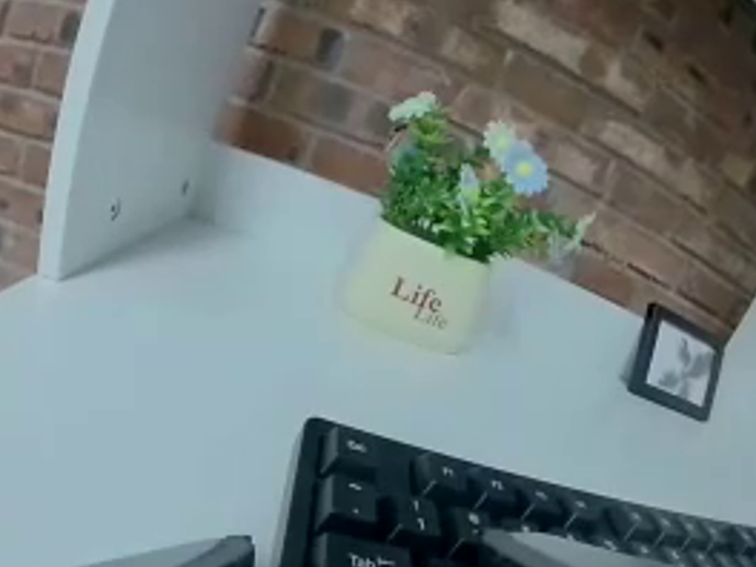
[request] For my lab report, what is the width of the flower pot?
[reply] 7.1 centimetres
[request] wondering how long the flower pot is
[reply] 10.9 centimetres
